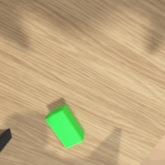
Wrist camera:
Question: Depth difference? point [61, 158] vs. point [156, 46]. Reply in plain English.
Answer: Estimated 5.1 centimetres.

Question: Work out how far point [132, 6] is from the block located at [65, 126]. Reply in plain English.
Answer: I get 12.2 centimetres.

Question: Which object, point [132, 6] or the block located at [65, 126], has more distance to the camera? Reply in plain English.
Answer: The block located at [65, 126], by depth.

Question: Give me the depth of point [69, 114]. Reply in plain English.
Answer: It's 16.1 centimetres away.

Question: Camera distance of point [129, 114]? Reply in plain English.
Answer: I'd estimate 16.0 centimetres.

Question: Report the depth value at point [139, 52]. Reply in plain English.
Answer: 14.1 centimetres from the camera.

